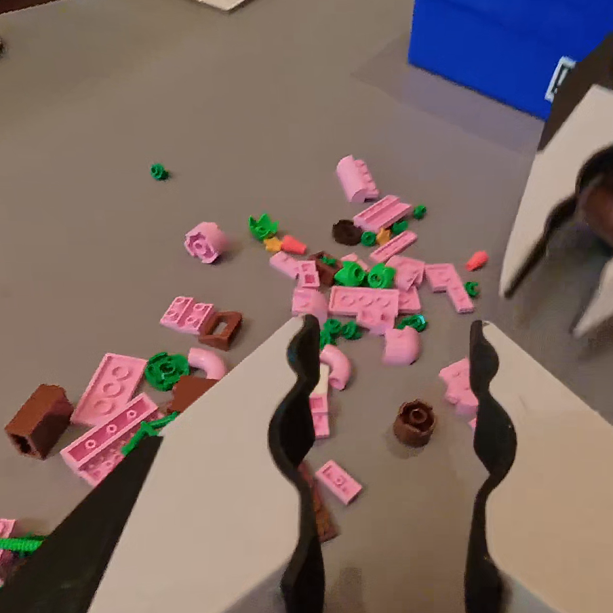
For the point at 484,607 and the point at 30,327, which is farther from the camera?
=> the point at 30,327
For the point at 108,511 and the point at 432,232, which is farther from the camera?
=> the point at 432,232
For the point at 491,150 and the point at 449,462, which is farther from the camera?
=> the point at 491,150
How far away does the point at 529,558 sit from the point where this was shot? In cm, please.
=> 6 cm
